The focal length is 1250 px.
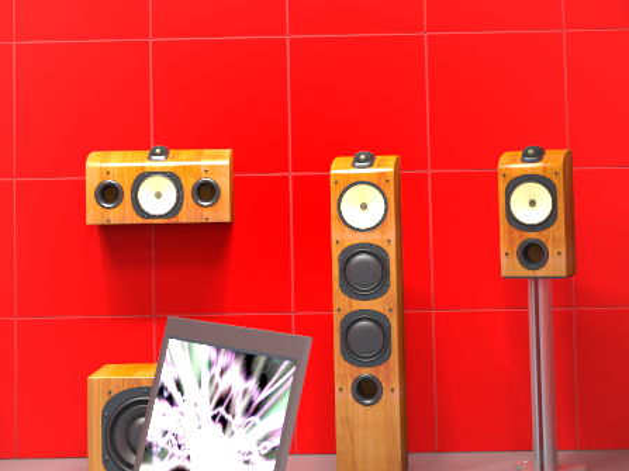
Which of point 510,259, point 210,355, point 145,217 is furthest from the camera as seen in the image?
point 145,217

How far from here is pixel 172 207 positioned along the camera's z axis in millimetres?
4256

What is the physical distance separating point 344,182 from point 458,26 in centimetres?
89

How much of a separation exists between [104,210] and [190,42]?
27.8 inches

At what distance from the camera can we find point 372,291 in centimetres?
397

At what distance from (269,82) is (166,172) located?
1.75ft

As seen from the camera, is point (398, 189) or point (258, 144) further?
point (258, 144)

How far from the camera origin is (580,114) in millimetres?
4500

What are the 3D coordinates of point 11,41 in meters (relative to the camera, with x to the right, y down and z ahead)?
(-1.10, -0.71, 4.48)

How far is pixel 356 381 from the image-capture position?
3.98 m

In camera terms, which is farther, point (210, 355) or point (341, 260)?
point (341, 260)

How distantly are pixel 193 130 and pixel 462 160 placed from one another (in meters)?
0.98

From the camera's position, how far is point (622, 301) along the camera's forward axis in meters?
4.51

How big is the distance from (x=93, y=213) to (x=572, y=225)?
1.60m

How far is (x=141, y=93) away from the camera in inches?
177

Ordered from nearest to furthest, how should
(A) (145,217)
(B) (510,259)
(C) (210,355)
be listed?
1. (C) (210,355)
2. (B) (510,259)
3. (A) (145,217)

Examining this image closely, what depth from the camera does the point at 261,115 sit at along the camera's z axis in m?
4.49

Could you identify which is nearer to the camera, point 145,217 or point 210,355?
point 210,355

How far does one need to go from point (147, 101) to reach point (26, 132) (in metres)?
0.45

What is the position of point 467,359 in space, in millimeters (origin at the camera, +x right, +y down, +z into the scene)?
(545, 437, 4508)

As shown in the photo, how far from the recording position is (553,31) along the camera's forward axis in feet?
14.7

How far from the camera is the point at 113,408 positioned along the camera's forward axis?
389cm

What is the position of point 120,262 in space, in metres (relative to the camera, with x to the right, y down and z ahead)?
(-0.70, 0.10, 4.50)
